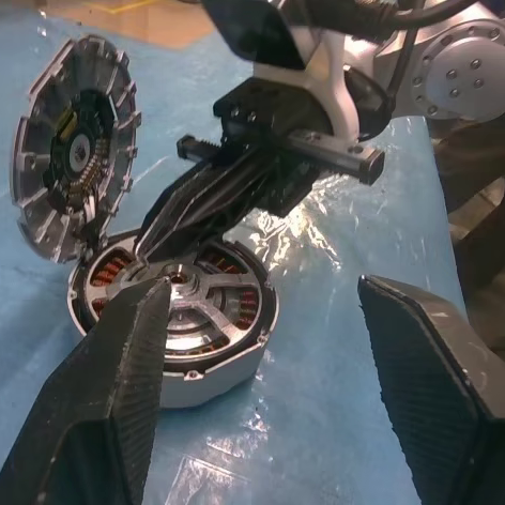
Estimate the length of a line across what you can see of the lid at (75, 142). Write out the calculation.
Real size ≈ 8.6 cm
Edges: (56, 261), (94, 36)
Apparent size = √((94 - 56)² + (261 - 36)²) = 228 px
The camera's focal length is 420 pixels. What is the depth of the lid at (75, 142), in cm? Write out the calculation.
Distance = focal length × real size / apparent size = 420 × 8.6 / 228 = 15.8 cm
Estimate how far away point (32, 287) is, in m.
0.218
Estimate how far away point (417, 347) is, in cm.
7.6
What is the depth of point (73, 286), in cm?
18.1
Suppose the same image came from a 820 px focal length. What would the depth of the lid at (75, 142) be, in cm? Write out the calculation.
Distance = focal length × real size / apparent size = 820 × 8.6 / 228 = 30.9 cm
